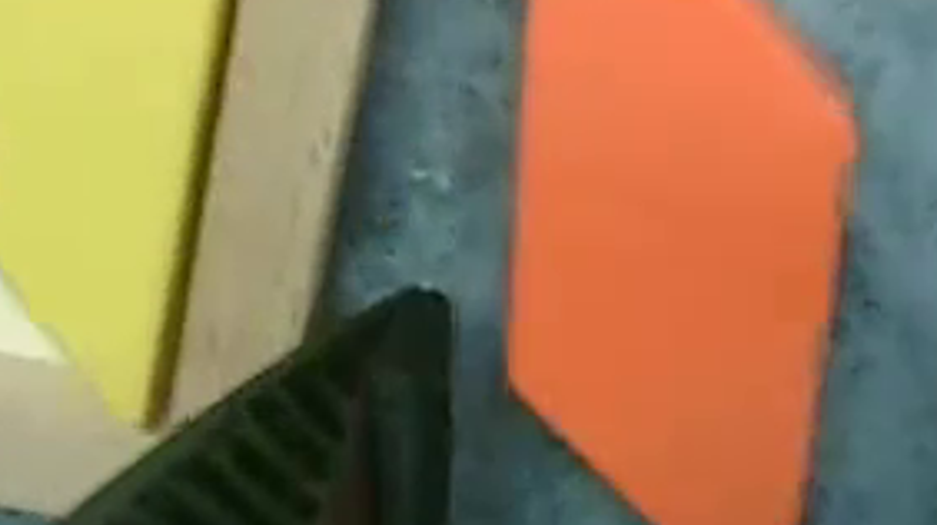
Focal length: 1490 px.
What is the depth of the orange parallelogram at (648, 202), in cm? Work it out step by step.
True size ≈ 2.5 cm
Opposite edges: (517, 195), (849, 215)
Apparent size = √((849 − 517)² + (215 − 195)²) = 333 px
Distance from the camera = focal length × true size / apparent size = 1490 × 2.5 / 333 = 11.2 cm
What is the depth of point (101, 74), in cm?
11.0
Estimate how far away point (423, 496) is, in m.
0.110
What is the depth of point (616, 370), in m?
0.118
